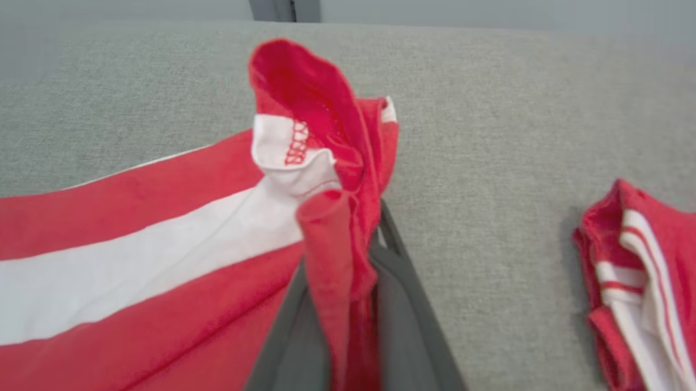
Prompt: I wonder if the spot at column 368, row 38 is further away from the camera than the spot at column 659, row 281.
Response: yep

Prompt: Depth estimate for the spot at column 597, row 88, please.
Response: It's 21.4 centimetres away.

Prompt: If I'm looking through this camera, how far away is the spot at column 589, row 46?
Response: About 24.4 centimetres.

